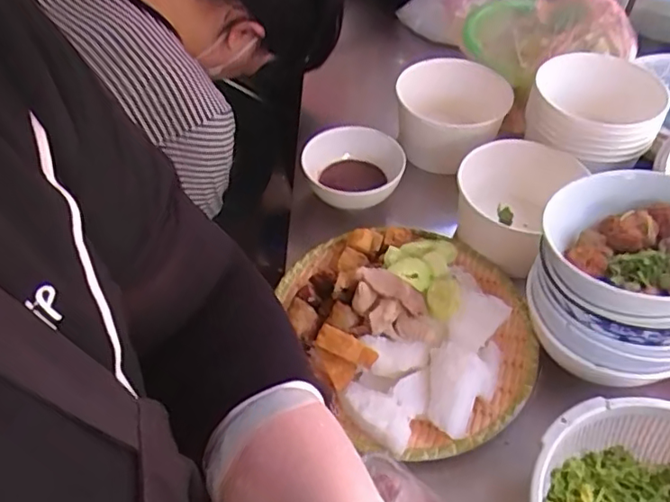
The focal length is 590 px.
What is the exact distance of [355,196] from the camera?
609mm

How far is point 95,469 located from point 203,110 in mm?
468

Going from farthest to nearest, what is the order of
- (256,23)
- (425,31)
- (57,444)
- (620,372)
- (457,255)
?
(425,31) → (256,23) → (457,255) → (620,372) → (57,444)

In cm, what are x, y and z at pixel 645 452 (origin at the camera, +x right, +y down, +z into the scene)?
(24.8, 16.2, 47.4)

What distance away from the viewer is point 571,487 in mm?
453

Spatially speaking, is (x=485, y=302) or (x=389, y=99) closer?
(x=485, y=302)

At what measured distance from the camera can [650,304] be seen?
0.411 metres

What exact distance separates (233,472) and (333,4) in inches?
21.12

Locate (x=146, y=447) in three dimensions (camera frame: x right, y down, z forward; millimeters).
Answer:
(-75, 78, 235)

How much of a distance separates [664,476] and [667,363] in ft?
0.293

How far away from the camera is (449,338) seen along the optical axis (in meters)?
0.509

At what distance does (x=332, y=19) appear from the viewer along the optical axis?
2.226ft

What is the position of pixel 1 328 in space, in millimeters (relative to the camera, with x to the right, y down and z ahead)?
(-105, 24, 186)

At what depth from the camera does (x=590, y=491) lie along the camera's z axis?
1.470 feet

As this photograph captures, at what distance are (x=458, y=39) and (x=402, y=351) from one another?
508 mm

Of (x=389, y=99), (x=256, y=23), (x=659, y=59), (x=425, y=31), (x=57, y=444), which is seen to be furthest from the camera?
(x=389, y=99)

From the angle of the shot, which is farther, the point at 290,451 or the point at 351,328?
the point at 351,328

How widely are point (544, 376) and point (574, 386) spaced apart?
27 millimetres

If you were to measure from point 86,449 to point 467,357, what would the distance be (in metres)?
0.344

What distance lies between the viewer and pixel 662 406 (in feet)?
1.487

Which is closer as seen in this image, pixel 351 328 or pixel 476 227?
pixel 351 328

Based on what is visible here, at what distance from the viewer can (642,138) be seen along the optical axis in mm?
620

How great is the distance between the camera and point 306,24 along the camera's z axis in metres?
0.715
